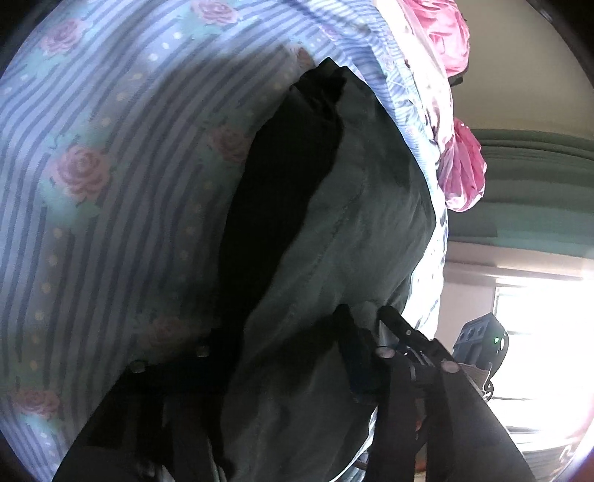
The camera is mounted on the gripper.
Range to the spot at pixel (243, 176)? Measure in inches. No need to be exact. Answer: That's 3 inches.
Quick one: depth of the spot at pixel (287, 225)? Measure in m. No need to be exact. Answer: 0.07 meters or so.
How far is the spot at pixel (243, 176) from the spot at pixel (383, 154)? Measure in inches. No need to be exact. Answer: 3 inches or so.
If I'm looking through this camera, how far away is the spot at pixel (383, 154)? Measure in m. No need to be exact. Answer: I'd say 0.10 meters.
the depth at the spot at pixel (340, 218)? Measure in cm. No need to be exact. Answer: 8 centimeters from the camera.
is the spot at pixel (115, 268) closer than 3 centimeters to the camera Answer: no
